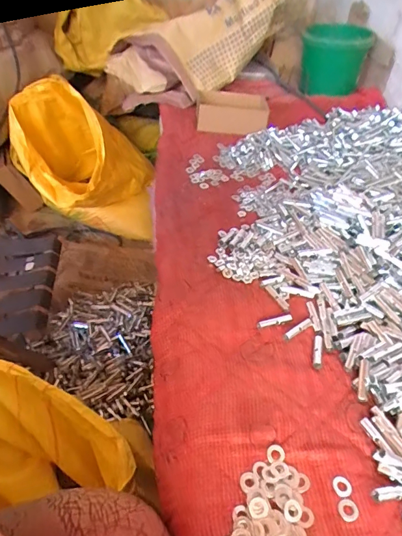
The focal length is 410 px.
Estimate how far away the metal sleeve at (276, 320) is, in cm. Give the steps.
Edge pixels: (257, 326), (292, 317)
Physical span: about 4.3 cm
Apparent span = sqrt((292 - 257)^2 + (326 - 317)^2) = 36 px
Depth = focal length * physical span / apparent span = 410 * 4.3 / 36 = 49.0 cm
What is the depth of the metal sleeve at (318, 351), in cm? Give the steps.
Edge pixels: (319, 334), (316, 369)
Physical span: about 3.9 cm
Apparent span = sqrt((319 - 316)^2 + (369 - 334)^2) = 35 px
Depth = focal length * physical span / apparent span = 410 * 3.9 / 35 = 45.7 cm
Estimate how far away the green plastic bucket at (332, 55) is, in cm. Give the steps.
Edge pixels: (302, 40), (374, 40)
Physical span: about 19.2 cm
Apparent span = 374 - 302 = 72 px
Depth = focal length * physical span / apparent span = 410 * 19.2 / 72 = 109.3 cm
